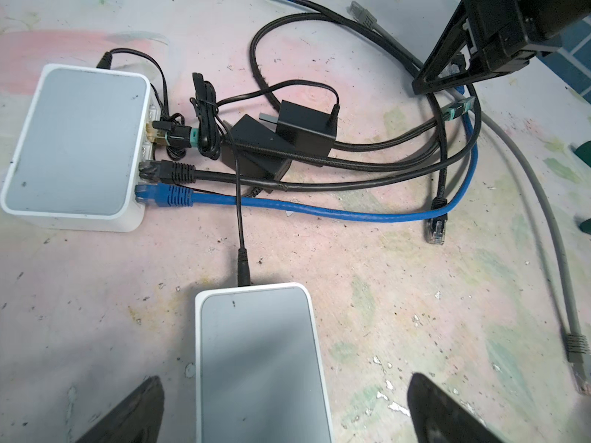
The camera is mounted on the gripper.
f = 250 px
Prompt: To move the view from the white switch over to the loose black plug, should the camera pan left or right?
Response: Right.

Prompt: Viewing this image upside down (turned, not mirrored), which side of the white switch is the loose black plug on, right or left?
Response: Left.

